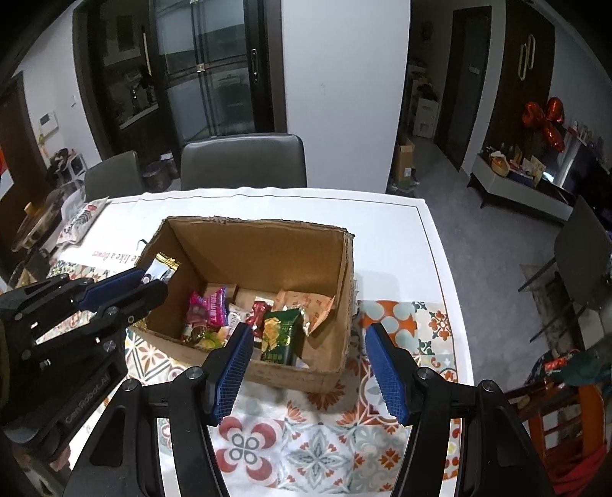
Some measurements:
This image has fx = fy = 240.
Input: Which object lies further away from the lens, point (x=199, y=174) or point (x=475, y=122)?
Output: point (x=475, y=122)
Input: Estimate how far from the lens point (x=365, y=401) is. Use feet. Just the number.
Output: 0.9
Input: Less than 0.86 feet from the camera: is that where point (x=314, y=203) is?
Output: no
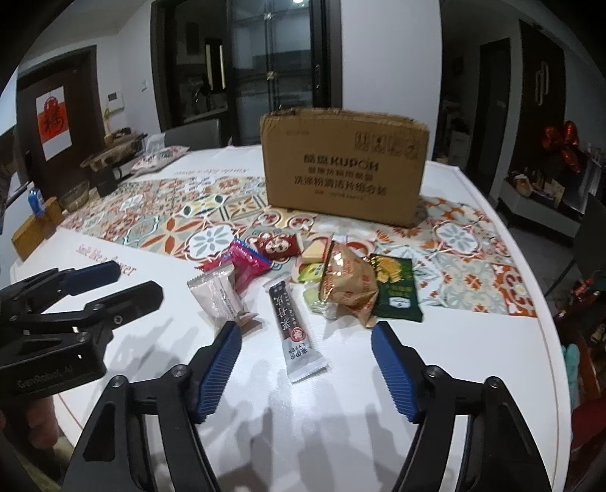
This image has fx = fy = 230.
Input: Which object lies further away from the lens, point (x=428, y=123) or point (x=199, y=369)?
Output: point (x=428, y=123)
Input: Estimate how far from the lens point (x=420, y=298) is. Use feet. Just the number.
Output: 0.8
Input: Less than 0.5 feet from the camera: is that where point (x=322, y=299) is?
Output: no
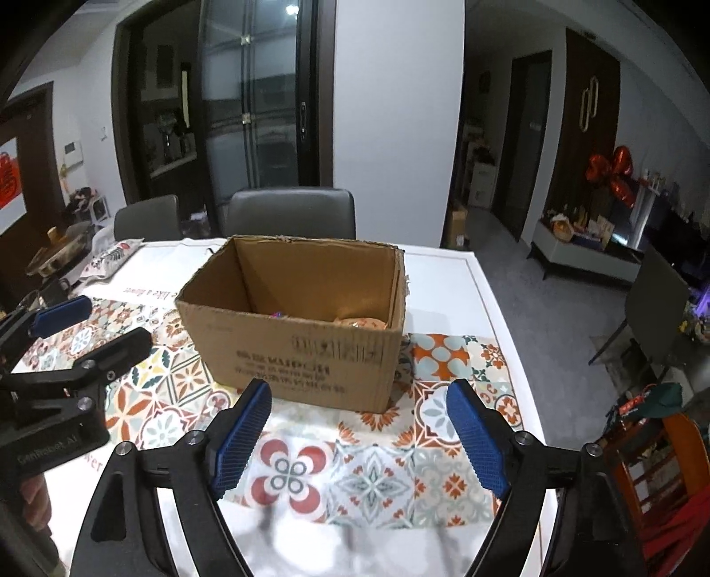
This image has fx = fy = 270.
Input: Which object lies further away from the lens, point (x=229, y=406) or point (x=225, y=204)?
Output: point (x=225, y=204)
Input: Estimate how far from the lens point (x=279, y=76) is. Use feet. Just the number.
Output: 3.3
Input: Less than 6.2 feet from the camera: is that where point (x=543, y=348) is?
Output: yes
